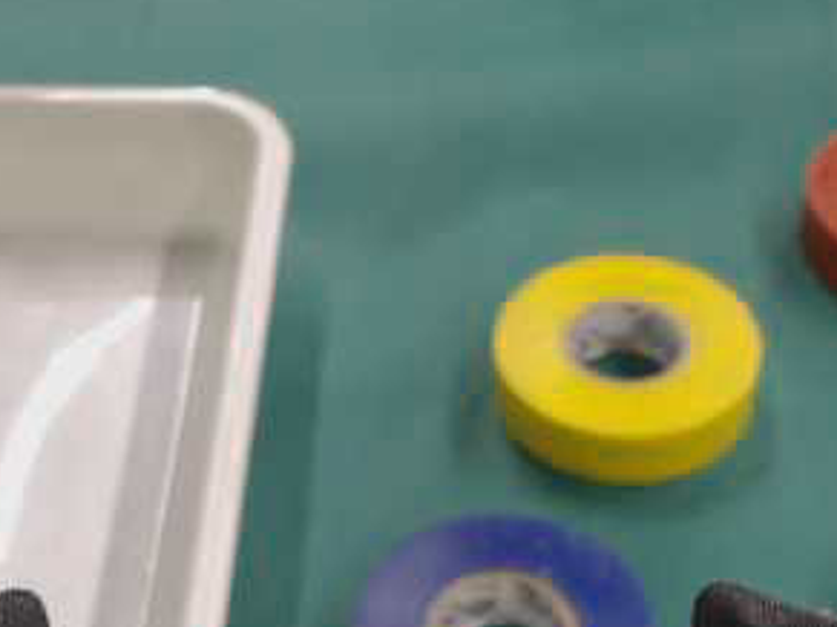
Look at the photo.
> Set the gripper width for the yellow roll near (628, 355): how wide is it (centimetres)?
Around 7.2 centimetres.
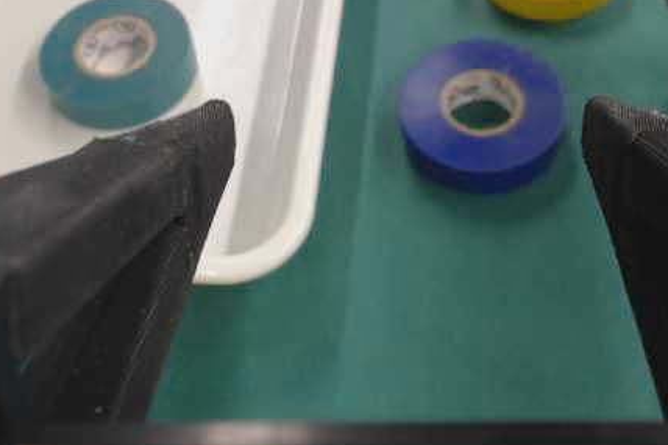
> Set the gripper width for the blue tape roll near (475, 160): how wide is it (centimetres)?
Around 7.3 centimetres.
